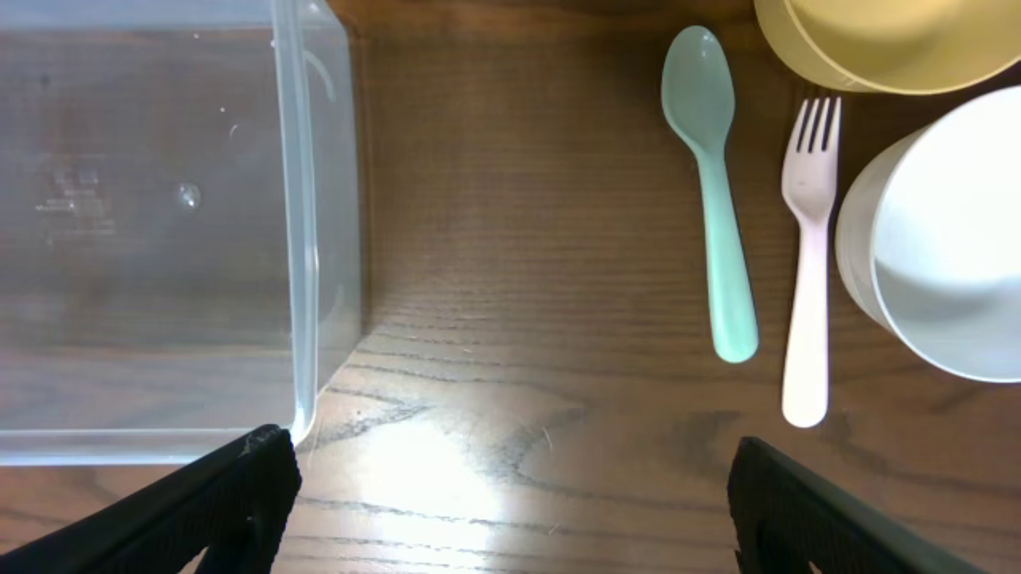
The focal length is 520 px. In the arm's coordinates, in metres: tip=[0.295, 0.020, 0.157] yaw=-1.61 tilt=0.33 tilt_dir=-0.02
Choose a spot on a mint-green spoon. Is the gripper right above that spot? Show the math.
Mint-green spoon: at (696, 72)
Spot straight below the gripper: (510, 319)
Gap right in the image: about 0.085 m
Gap up in the image: about 0.118 m
Image right, in the arm's axes = (cos(yaw), sin(yaw)) = (cos(-1.61), sin(-1.61)) = (-0.039, -0.999)
Image up, in the arm's axes = (-sin(yaw), cos(yaw)) = (0.999, -0.039)
Move = gap right * image right + gap up * image up = 0.085 * (-0.039, -0.999) + 0.118 * (0.999, -0.039) = (0.115, -0.090) m
New position = tip + move = (0.295, 0.020) + (0.115, -0.090) = (0.410, -0.070) m
Length of the move = sqrt(0.115^2 + (-0.090)^2) = 0.146 m
Lined up (within 0.02 m)? 0.146 >= 0.02, so no
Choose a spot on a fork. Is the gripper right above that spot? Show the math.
Fork: at (809, 161)
Spot straight below the gripper: (510, 319)
Gap right in the image: about 0.142 m
Gap up in the image: about 0.079 m
Image right, in the arm's axes = (cos(yaw), sin(yaw)) = (cos(-1.61), sin(-1.61)) = (-0.039, -0.999)
Image up, in the arm's axes = (-sin(yaw), cos(yaw)) = (0.999, -0.039)
Move = gap right * image right + gap up * image up = 0.142 * (-0.039, -0.999) + 0.079 * (0.999, -0.039) = (0.073, -0.145) m
New position = tip + move = (0.295, 0.020) + (0.073, -0.145) = (0.368, -0.125) m
Length of the move = sqrt(0.073^2 + (-0.145)^2) = 0.162 m
Lined up (within 0.02 m)? 0.162 >= 0.02, so no
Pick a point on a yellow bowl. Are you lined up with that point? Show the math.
Yellow bowl: at (902, 47)
Spot straight below the gripper: (510, 319)
Gap right in the image: about 0.181 m
Gap up in the image: about 0.131 m
Image right, in the arm's axes = (cos(yaw), sin(yaw)) = (cos(-1.61), sin(-1.61)) = (-0.039, -0.999)
Image up, in the arm's axes = (-sin(yaw), cos(yaw)) = (0.999, -0.039)
Move = gap right * image right + gap up * image up = 0.181 * (-0.039, -0.999) + 0.131 * (0.999, -0.039) = (0.124, -0.186) m
New position = tip + move = (0.295, 0.020) + (0.124, -0.186) = (0.419, -0.166) m
Length of the move = sqrt(0.124^2 + (-0.186)^2) = 0.224 m
Lined up (within 0.02 m)? 0.224 >= 0.02, so no
